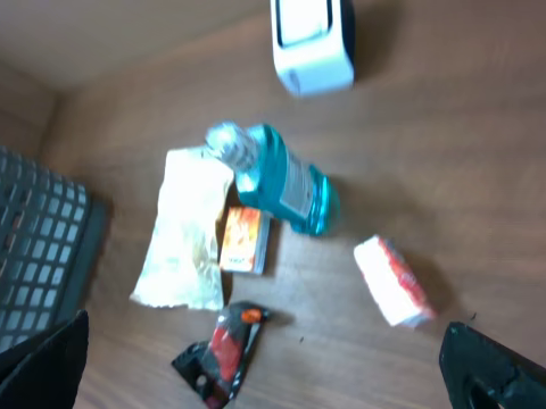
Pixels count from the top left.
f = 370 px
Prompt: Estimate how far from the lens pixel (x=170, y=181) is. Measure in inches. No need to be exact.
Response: approx. 22 in

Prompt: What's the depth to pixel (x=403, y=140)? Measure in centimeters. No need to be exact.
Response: approx. 39 cm

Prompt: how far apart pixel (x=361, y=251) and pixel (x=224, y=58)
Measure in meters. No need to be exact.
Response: approx. 0.43 m

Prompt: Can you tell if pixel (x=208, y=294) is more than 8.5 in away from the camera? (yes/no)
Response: yes

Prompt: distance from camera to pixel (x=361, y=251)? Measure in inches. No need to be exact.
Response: approx. 13 in

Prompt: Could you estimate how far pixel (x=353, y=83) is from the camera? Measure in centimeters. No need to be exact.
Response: approx. 45 cm

